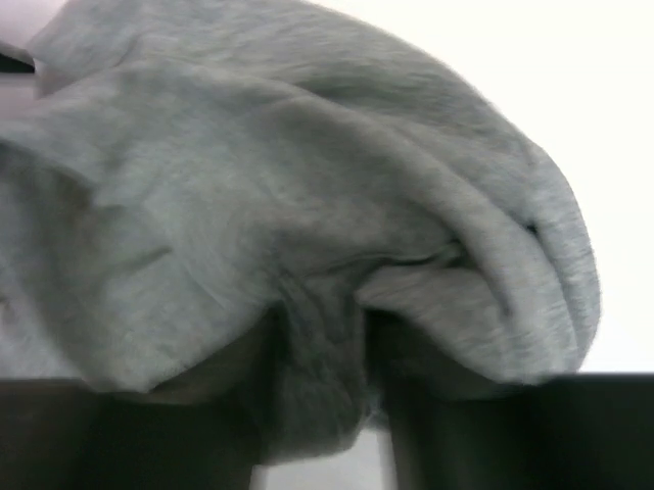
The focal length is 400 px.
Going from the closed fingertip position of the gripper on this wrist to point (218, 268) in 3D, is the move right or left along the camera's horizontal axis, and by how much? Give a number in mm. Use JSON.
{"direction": "left", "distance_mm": 38}

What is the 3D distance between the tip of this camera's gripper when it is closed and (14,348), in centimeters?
11.8

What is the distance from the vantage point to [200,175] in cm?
14.2

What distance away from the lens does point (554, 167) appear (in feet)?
0.43

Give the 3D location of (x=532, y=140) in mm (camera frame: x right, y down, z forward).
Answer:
(73, -39, 145)

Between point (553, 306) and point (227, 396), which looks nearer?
point (227, 396)

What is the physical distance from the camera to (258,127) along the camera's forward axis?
13.7 cm

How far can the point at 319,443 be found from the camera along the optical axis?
137 mm

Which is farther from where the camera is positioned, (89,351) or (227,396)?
(89,351)

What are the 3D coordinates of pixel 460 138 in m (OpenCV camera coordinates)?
(0.042, -0.036, 0.131)

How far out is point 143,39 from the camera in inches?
5.62

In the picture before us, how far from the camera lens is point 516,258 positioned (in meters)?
0.12

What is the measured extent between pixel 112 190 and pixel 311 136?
0.07 metres

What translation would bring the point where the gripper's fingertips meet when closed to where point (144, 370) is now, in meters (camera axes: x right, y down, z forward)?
(-0.069, 0.023, 0.003)

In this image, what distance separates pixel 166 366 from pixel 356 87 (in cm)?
12.2

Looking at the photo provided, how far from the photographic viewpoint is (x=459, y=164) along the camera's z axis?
0.13 meters

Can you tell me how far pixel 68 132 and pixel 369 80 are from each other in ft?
0.34

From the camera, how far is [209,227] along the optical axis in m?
0.14

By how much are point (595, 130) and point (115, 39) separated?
0.573 ft

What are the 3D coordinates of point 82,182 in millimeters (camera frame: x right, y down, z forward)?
(-90, -24, 143)

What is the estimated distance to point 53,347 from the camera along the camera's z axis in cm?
14.8

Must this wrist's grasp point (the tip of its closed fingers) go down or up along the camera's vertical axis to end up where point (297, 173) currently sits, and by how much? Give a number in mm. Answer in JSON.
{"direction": "up", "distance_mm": 48}

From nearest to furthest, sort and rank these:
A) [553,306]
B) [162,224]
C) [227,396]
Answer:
1. [227,396]
2. [553,306]
3. [162,224]

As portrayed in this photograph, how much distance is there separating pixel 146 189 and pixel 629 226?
176 millimetres

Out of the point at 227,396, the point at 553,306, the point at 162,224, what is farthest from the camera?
the point at 162,224

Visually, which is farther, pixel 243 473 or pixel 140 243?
pixel 140 243

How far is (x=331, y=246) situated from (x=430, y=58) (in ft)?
0.23
